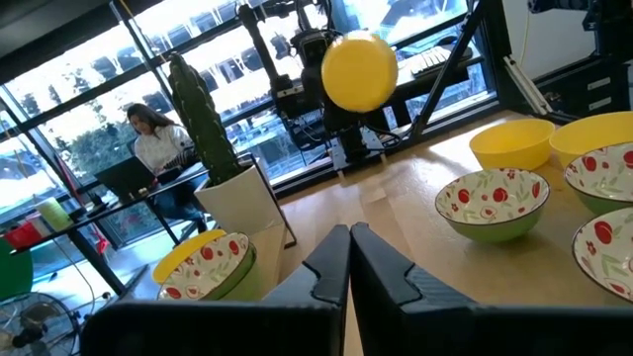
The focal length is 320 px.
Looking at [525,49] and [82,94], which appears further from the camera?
[82,94]

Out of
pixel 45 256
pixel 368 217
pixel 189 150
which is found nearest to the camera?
pixel 368 217

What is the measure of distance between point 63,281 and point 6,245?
49.05 inches

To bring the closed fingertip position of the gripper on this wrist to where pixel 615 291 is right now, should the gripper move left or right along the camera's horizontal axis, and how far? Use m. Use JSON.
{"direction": "right", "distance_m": 0.209}

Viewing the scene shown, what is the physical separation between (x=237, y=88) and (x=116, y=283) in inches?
79.69

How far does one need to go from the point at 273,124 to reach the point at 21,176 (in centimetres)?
260.3

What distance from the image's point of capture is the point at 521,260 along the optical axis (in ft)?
1.10

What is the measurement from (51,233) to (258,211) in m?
2.10

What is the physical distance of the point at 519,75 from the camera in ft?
2.18

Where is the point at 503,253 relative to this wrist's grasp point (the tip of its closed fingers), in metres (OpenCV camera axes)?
(0.195, 0.062, 0.244)

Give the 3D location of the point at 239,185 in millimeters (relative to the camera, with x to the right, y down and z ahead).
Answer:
(-139, 8, 560)

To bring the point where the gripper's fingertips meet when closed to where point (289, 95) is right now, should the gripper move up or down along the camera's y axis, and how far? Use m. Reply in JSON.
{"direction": "up", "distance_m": 0.175}

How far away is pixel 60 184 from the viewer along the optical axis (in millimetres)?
3289

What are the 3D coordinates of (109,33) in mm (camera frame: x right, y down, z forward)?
(-1929, -1358, 2905)

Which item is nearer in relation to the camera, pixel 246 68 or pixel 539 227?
pixel 539 227

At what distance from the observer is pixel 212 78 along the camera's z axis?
314.2cm

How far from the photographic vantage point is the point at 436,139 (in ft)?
2.35

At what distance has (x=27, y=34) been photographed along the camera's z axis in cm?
271.8

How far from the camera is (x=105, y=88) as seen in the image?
3.08m

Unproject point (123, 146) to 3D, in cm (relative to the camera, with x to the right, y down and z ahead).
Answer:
(-201.6, -35.2, 326.1)

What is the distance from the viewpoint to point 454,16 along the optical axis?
3.04 meters

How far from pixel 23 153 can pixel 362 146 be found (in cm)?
388.4

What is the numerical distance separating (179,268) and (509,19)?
798 mm

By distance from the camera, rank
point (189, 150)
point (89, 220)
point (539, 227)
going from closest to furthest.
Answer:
point (539, 227)
point (89, 220)
point (189, 150)

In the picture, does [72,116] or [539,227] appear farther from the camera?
[72,116]

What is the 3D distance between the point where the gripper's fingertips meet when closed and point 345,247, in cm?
2.7

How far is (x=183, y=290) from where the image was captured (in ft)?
1.23
